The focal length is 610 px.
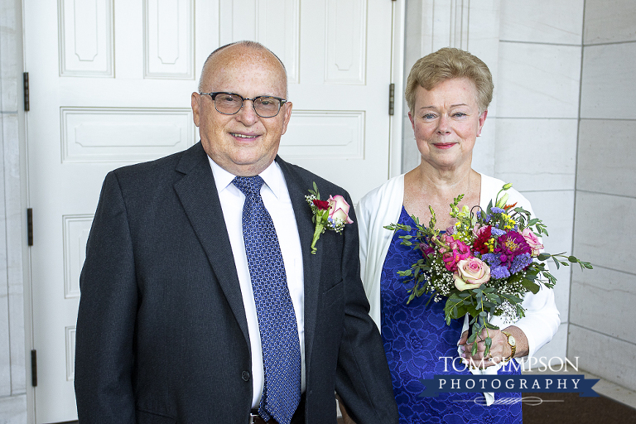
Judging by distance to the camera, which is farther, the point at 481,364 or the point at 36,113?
the point at 36,113

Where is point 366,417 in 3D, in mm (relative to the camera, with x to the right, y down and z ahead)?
(159, 677, 1998)

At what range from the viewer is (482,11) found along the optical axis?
3.95 meters

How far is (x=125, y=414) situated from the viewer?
1.69 meters

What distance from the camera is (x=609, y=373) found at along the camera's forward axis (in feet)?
14.7

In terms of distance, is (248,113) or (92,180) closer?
(248,113)

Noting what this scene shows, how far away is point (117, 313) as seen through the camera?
1.65m

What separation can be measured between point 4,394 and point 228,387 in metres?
2.16

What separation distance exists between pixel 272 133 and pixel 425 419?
3.89 feet

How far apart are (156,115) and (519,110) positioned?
258cm

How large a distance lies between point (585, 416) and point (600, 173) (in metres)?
1.75

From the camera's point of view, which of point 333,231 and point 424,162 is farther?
point 424,162

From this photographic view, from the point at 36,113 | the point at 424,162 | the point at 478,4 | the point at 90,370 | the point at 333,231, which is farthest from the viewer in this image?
the point at 478,4

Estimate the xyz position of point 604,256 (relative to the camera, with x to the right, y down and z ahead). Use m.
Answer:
(2.13, 0.33, 4.52)

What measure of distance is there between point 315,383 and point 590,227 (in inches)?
138

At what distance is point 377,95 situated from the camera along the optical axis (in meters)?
3.99

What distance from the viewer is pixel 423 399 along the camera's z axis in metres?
2.18

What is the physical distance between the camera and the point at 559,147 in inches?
182

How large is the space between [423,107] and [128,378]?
135 centimetres

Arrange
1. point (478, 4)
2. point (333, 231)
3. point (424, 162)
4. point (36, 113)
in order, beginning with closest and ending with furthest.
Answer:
1. point (333, 231)
2. point (424, 162)
3. point (36, 113)
4. point (478, 4)

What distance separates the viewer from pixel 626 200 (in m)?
4.35

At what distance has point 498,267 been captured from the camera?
1.92 metres

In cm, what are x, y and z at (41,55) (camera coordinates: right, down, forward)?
(-148, -84, 326)
